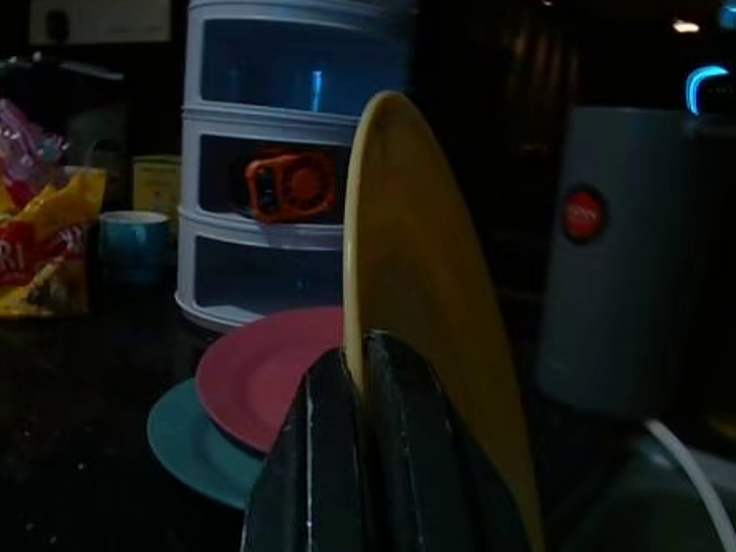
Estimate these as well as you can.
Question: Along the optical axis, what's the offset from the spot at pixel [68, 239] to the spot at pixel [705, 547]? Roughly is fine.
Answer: About -153 mm.

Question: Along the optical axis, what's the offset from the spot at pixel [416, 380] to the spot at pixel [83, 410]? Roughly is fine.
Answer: About 370 mm.

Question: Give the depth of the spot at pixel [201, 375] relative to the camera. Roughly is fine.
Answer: About 483 mm.

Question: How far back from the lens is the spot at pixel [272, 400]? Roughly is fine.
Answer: About 489 mm.

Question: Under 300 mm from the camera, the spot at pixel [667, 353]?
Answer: No.

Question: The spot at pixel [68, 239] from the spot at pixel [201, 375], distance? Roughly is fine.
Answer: About 269 mm.

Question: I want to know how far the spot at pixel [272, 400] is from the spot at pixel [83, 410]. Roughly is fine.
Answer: About 134 mm.

